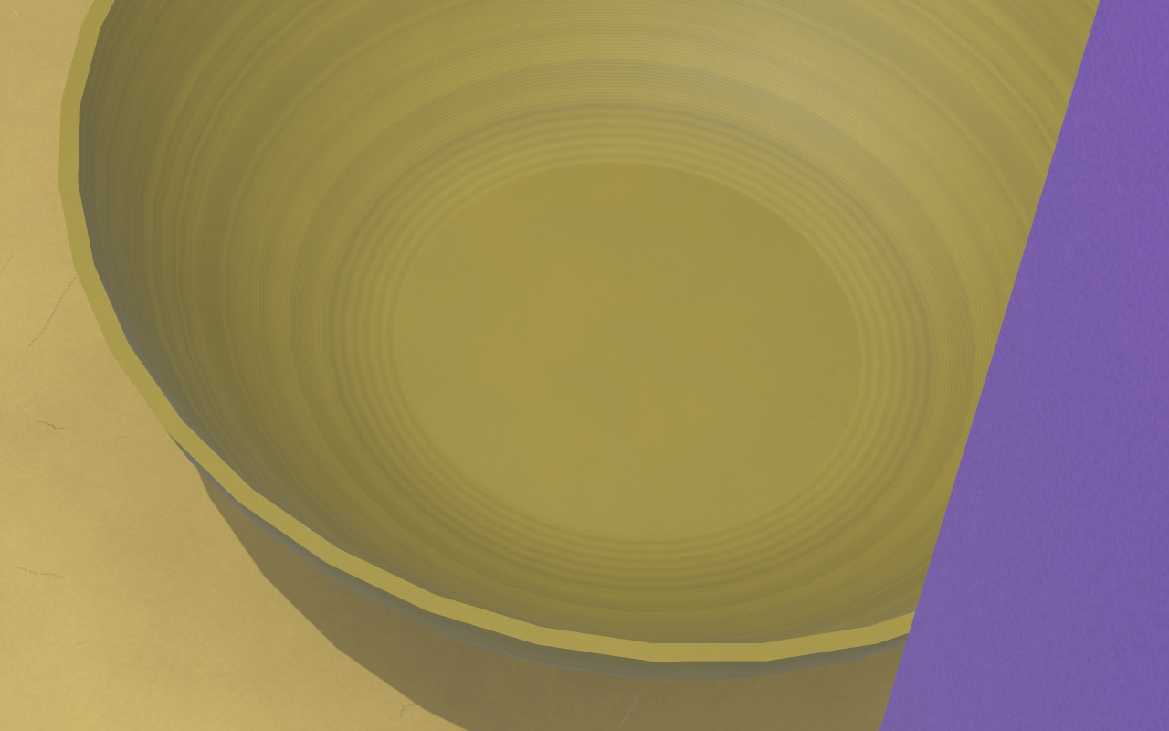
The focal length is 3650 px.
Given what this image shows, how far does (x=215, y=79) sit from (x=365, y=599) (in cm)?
9.1

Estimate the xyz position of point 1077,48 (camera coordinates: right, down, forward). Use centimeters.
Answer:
(8.3, -5.3, 61.4)

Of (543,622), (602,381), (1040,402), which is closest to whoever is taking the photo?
(1040,402)

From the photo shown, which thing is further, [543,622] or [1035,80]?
[1035,80]

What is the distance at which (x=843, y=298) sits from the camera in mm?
621

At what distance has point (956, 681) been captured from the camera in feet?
1.326

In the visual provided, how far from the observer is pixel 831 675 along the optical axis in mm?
581

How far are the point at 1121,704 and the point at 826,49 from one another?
294 mm

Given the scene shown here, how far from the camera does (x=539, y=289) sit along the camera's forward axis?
24.27 inches

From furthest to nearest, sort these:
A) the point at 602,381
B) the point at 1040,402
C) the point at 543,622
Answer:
the point at 602,381, the point at 543,622, the point at 1040,402

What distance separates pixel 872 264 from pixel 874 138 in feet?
0.078

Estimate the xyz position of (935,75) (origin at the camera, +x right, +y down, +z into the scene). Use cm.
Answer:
(6.1, -5.0, 63.0)

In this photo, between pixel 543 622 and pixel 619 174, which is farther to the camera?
pixel 619 174

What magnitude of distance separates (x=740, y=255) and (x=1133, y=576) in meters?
0.281

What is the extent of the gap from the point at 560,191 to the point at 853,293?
0.054 meters

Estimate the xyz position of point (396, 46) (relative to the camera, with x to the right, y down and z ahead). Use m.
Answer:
(-0.032, -0.055, 0.629)

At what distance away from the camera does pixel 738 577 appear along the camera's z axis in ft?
1.914

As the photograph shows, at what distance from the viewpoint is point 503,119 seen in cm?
63.5

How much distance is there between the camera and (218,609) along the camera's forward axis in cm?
57.8

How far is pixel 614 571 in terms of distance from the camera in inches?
22.94

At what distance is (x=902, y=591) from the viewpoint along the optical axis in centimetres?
56.6

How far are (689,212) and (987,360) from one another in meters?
0.060

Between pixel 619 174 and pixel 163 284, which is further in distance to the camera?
pixel 619 174
